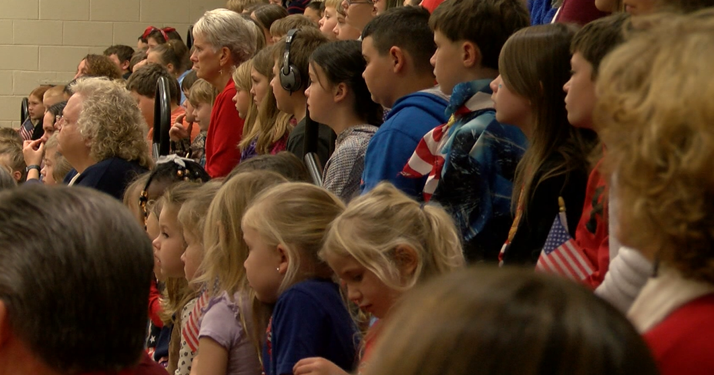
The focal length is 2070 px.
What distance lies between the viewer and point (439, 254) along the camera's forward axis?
4.18m

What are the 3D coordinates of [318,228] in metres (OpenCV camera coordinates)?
(-0.09, 0.09, 4.75)

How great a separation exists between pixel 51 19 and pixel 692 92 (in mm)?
17084

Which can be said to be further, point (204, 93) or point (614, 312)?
point (204, 93)

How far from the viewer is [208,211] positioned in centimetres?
531

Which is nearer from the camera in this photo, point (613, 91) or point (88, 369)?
point (613, 91)

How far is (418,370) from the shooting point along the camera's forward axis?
1.59m

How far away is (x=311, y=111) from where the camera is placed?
263 inches

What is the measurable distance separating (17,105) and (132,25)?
127cm

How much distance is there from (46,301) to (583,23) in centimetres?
331

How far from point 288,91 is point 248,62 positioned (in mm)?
992

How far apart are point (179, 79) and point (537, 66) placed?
9.89 metres

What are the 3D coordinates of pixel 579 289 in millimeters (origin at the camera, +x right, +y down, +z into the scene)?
(183, 84, 1695)

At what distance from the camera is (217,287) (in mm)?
5268

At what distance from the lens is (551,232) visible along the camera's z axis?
4.00 m

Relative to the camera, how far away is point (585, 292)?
170cm

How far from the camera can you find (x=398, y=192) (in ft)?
14.5

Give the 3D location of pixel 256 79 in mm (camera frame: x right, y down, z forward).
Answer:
(-403, -433, 8276)

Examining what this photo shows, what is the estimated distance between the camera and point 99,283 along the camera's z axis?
2656 millimetres

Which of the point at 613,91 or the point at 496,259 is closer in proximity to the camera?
the point at 613,91

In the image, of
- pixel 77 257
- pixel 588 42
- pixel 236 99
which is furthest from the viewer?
pixel 236 99

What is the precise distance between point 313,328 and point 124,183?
3.71m

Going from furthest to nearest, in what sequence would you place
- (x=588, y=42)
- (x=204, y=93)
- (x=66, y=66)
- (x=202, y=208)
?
(x=66, y=66)
(x=204, y=93)
(x=202, y=208)
(x=588, y=42)
